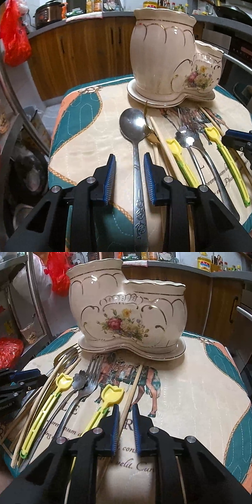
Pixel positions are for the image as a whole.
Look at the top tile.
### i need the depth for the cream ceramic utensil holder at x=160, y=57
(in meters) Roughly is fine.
0.12 m

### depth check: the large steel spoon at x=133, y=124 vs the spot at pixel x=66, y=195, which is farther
The large steel spoon at x=133, y=124

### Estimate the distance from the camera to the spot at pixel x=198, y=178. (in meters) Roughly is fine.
0.11 m

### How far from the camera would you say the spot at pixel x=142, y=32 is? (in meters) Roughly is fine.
0.11 m

